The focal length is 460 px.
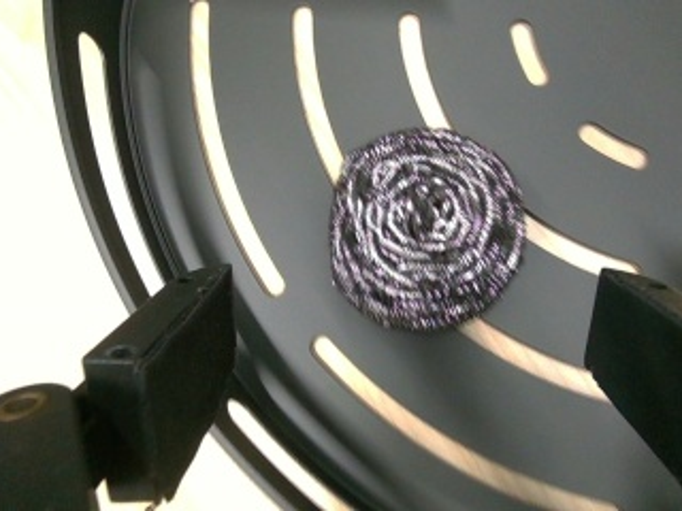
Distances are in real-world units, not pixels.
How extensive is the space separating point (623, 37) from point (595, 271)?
0.276 feet

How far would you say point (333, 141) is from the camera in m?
0.169

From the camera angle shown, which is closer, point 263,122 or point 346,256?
point 346,256

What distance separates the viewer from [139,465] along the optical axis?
0.068 m

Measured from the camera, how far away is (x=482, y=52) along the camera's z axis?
0.538 ft

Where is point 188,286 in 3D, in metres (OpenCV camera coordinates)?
(-0.028, 0.006, 0.087)

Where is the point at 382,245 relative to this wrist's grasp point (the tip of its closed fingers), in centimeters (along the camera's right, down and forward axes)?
(-0.3, -1.1, 1.4)

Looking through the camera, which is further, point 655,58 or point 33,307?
point 33,307

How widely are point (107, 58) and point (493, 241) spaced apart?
0.503ft

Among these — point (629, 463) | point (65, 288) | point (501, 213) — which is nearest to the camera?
point (501, 213)

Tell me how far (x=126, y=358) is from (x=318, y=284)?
10.3 cm

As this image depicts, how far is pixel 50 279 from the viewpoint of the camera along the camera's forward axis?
179 mm

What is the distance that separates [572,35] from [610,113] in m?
0.032

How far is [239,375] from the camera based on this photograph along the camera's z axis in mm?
162

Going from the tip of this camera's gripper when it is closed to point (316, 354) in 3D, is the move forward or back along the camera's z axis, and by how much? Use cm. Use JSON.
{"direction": "forward", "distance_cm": 5.1}

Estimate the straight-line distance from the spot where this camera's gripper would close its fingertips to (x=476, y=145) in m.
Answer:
0.049

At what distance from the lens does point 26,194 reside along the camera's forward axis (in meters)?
0.184

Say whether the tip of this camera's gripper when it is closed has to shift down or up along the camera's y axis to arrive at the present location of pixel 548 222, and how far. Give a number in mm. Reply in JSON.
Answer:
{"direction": "up", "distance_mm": 20}

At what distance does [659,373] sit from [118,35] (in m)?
0.202

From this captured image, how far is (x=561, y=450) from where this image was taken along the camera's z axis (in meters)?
0.149

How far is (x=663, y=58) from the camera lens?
15.5 centimetres

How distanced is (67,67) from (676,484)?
0.763ft

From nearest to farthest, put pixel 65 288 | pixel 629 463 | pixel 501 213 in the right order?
pixel 501 213 < pixel 629 463 < pixel 65 288

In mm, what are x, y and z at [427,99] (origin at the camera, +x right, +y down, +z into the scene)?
(31, -56, 165)

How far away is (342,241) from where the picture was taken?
0.129m

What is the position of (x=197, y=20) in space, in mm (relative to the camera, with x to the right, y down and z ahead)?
(-55, -90, 180)

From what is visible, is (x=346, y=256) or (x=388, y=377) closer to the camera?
(x=346, y=256)
